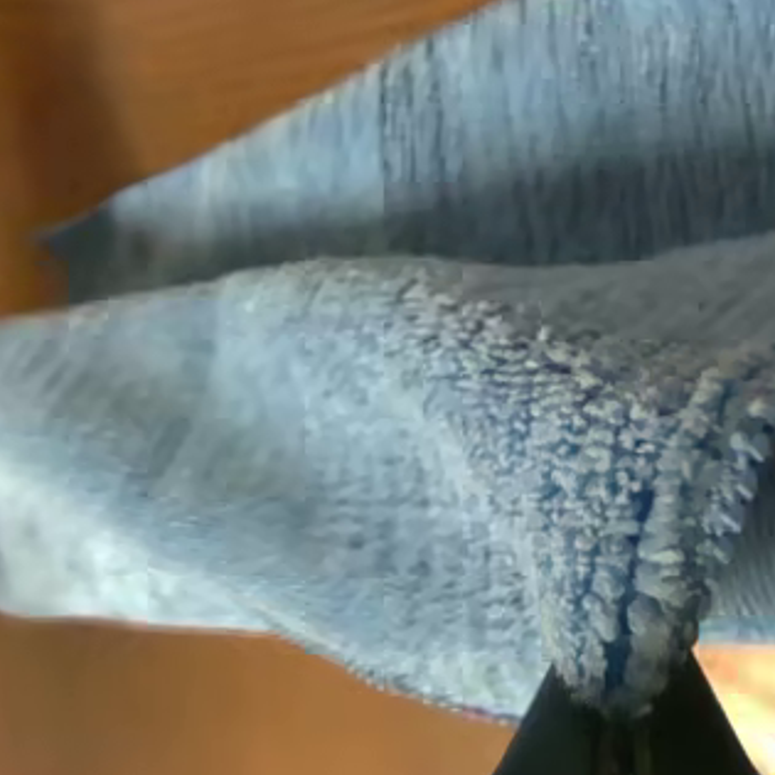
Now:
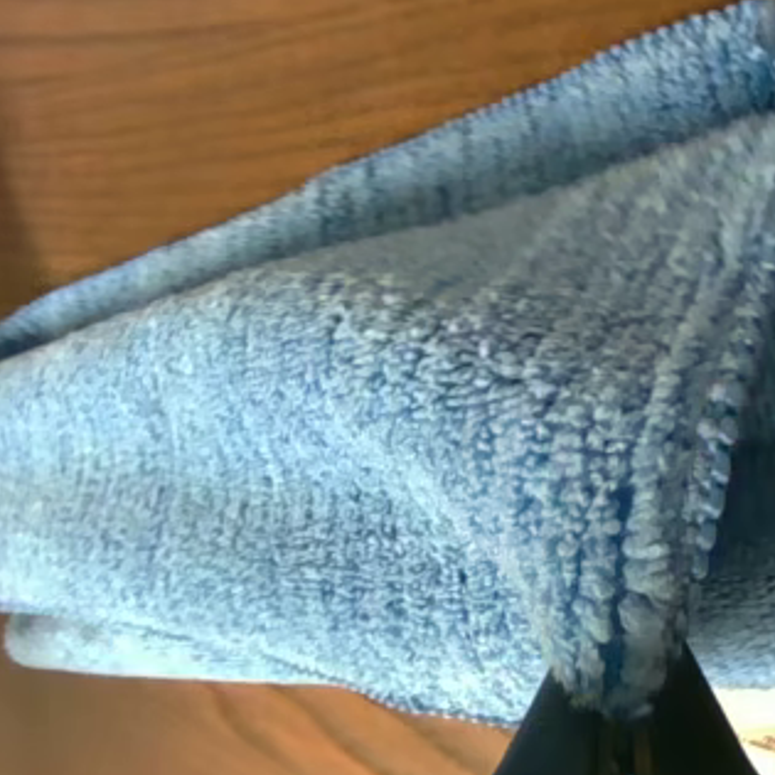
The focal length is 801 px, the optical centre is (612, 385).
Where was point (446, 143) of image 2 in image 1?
[502, 16]
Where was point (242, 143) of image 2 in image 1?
[311, 40]
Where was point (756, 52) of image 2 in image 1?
out of view
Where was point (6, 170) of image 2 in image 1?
[84, 85]
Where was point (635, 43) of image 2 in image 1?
out of view
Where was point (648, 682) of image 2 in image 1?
on the gripper
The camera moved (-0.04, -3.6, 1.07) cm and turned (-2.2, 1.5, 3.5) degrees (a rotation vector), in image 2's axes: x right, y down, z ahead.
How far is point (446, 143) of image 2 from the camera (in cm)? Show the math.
In image 1: (502, 16)
Lens distortion: small
Corrected for the turn = (502, 16) rotated by (2.2, -1.5, -3.5) degrees = (454, -15)
Shift in y = -15 − 143 = -158 px
Pixels from centre = -15 − 385 = -400 px
Depth = (focal length × move down − pixels from centre × move ahead) ÷ shift = (801 × (-3.6) − (-400) × 1.07) ÷ (-158) = (-2883.6 − (-428)) ÷ (-158) = -2455.6 ÷ (-158) = 15.5 cm
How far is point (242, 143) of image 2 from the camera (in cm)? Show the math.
In image 1: (311, 40)
Lens distortion: small
Corrected for the turn = (311, 40) rotated by (2.2, -1.5, -3.5) degrees = (259, 19)
Shift in y = 19 − 143 = -124 px
Pixels from centre = 19 − 385 = -366 px
Depth = (focal length × move down − pixels from centre × move ahead) ÷ shift = (801 × (-3.6) − (-366) × 1.07) ÷ (-124) = (-2883.6 − (-391.62)) ÷ (-124) = -2491.98 ÷ (-124) = 20.1 cm
